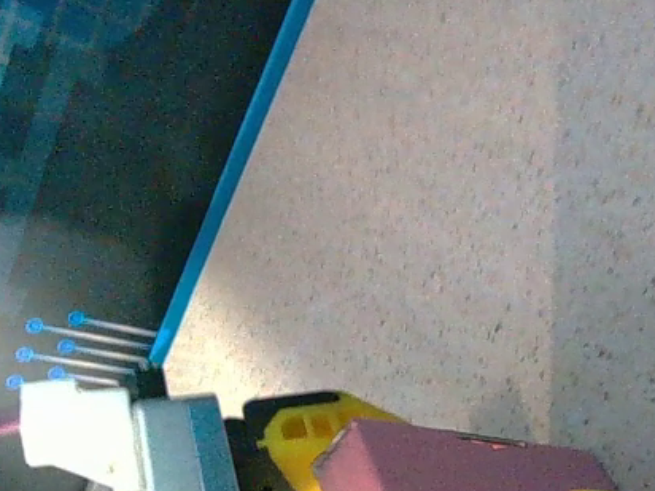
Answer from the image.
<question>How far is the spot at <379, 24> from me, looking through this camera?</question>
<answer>0.511 m</answer>
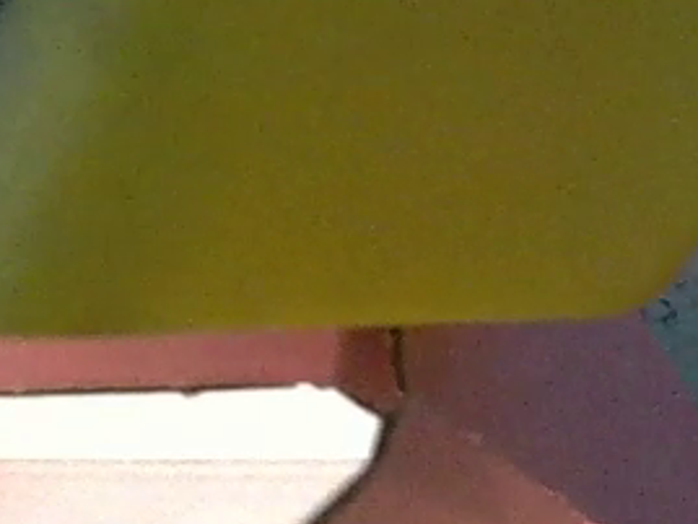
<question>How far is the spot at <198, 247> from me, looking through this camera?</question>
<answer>0.039 m</answer>
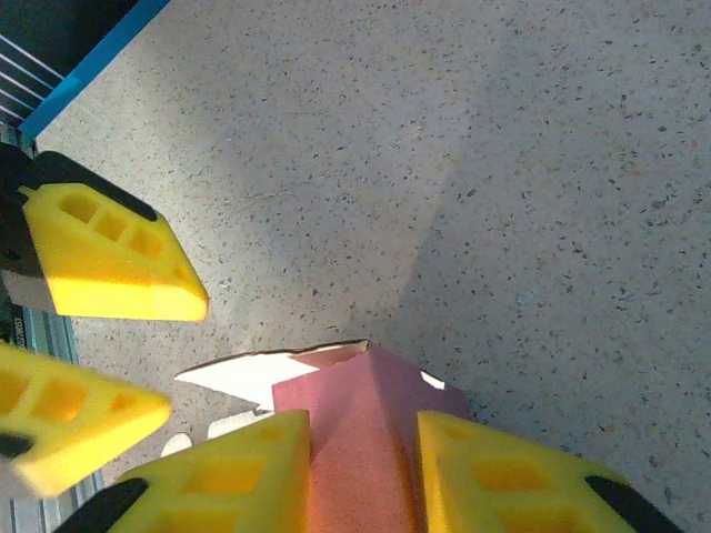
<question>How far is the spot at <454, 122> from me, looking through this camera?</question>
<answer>0.253 m</answer>
